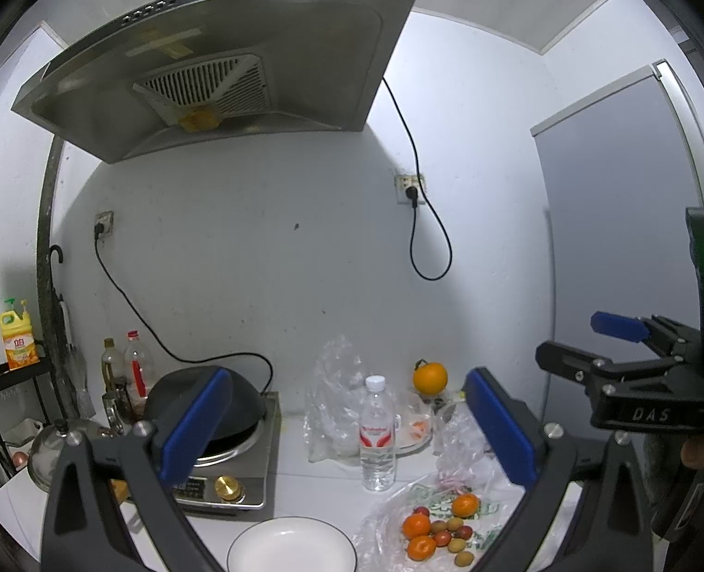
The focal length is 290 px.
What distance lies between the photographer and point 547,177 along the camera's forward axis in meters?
0.61

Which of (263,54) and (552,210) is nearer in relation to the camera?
(263,54)

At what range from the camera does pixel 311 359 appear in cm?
77.0

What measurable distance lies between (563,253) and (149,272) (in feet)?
3.88

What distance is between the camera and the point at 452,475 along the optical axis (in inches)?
14.80

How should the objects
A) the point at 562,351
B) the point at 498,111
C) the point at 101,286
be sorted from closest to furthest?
1. the point at 562,351
2. the point at 101,286
3. the point at 498,111

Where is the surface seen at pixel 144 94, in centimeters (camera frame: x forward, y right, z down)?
(44.2, -51.9, -48.8)

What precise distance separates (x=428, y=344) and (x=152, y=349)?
85.3 centimetres

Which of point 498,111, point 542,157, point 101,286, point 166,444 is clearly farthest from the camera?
point 498,111

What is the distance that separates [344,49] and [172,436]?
62.2 cm

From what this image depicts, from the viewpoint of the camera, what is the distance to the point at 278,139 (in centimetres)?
74.4

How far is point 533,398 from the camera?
0.89 meters

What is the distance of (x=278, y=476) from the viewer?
469mm

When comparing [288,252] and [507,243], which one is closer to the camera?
[288,252]

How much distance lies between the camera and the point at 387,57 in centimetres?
42.4

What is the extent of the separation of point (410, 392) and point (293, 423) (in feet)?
1.15

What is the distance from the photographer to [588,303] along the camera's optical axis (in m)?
0.52

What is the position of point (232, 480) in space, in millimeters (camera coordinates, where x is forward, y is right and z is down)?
(332, -182, 299)

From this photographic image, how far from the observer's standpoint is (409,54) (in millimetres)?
792

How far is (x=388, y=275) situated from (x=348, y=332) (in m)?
0.19

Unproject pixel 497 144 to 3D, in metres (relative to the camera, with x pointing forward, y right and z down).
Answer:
(0.842, 0.532, -0.519)

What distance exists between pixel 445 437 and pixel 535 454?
0.45 m
